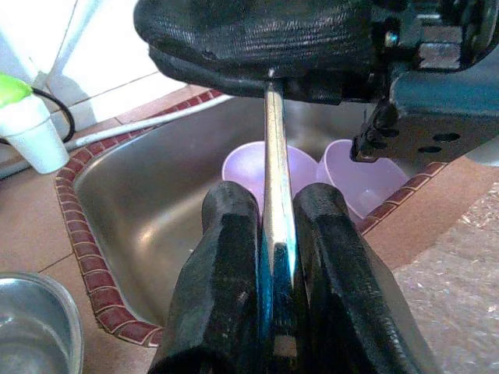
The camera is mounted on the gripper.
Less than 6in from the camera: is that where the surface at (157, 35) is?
yes
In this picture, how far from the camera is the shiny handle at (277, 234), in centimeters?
8.1cm
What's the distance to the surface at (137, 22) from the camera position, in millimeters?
98mm
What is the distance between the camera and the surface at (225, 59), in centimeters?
9.6cm
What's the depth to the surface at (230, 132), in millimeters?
496mm
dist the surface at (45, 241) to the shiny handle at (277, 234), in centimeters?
26.3cm
